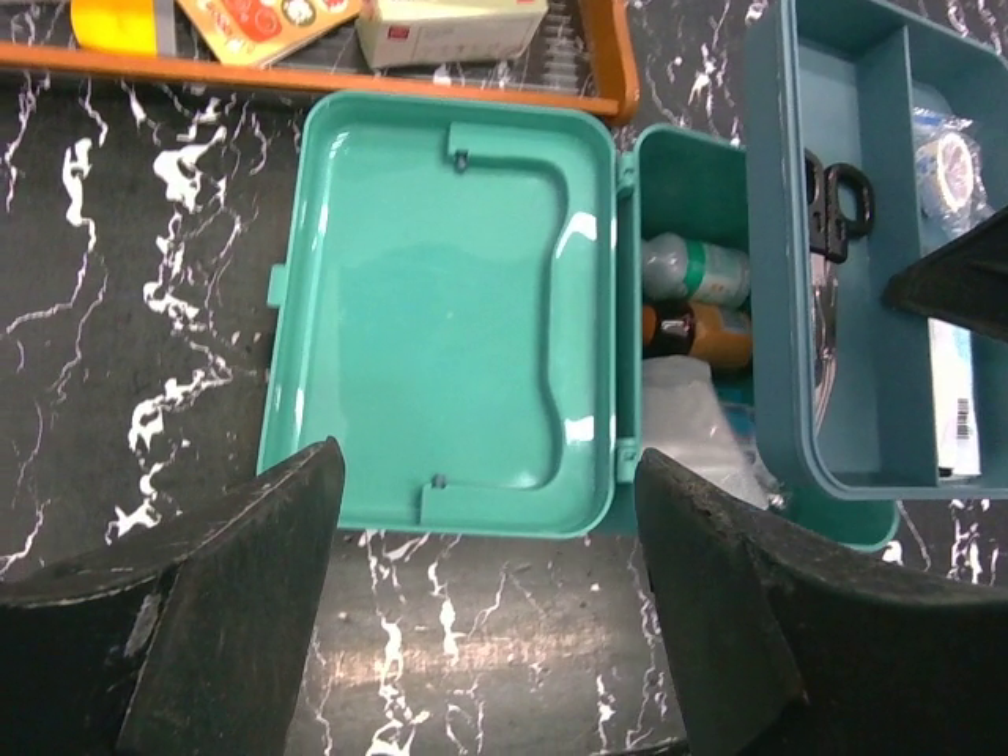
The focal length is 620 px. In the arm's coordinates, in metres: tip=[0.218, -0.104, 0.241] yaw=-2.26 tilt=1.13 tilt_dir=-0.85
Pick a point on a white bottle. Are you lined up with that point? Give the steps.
White bottle: pixel (684, 268)
Spot straight below the gripper: (384, 493)
Gap right in the picture ≈ 0.194 m
Gap up in the picture ≈ 0.152 m
Picture right, in the arm's axes = (cos(yaw), sin(yaw)) = (cos(-2.26), sin(-2.26)) = (-0.636, -0.772)
Picture up, in the arm's axes = (-sin(yaw), cos(yaw)) = (0.772, -0.636)
Move = gap right × picture right + gap up × picture up = 0.194 × (-0.636, -0.772) + 0.152 × (0.772, -0.636) = (-0.006, -0.246) m
Target = tip + move = (0.218, -0.104) + (-0.006, -0.246) = (0.212, -0.350) m
Length of the move = √((-0.006)² + (-0.246)²) = 0.246 m
Lined up (within 0.02 m)? 0.246 ≥ 0.02, so no
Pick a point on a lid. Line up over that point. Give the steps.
Lid: pixel (443, 287)
Spot straight below the gripper: (384, 493)
Gap right in the picture ≈ 0.025 m
Gap up in the picture ≈ 0.103 m
Picture right, in the arm's axes = (cos(yaw), sin(yaw)) = (cos(-2.26), sin(-2.26)) = (-0.636, -0.772)
Picture up, in the arm's axes = (-sin(yaw), cos(yaw)) = (0.772, -0.636)
Move = gap right × picture right + gap up × picture up = 0.025 × (-0.636, -0.772) + 0.103 × (0.772, -0.636) = (0.064, -0.085) m
Target = tip + move = (0.218, -0.104) + (0.064, -0.085) = (0.282, -0.189) m
Length of the move = √(0.064² + (-0.085)²) = 0.106 m
Lined up already (within 0.02 m)? 0.106 ≥ 0.02, so no
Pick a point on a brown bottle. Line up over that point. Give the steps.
Brown bottle: pixel (712, 334)
Spot straight below the gripper: (384, 493)
Gap right in the picture ≈ 0.212 m
Gap up in the picture ≈ 0.109 m
Picture right, in the arm's axes = (cos(yaw), sin(yaw)) = (cos(-2.26), sin(-2.26)) = (-0.636, -0.772)
Picture up, in the arm's axes = (-sin(yaw), cos(yaw)) = (0.772, -0.636)
Move = gap right × picture right + gap up × picture up = 0.212 × (-0.636, -0.772) + 0.109 × (0.772, -0.636) = (-0.051, -0.233) m
Target = tip + move = (0.218, -0.104) + (-0.051, -0.233) = (0.167, -0.337) m
Length of the move = √((-0.051)² + (-0.233)²) = 0.239 m
Lined up already (within 0.02 m)? 0.239 ≥ 0.02, so no
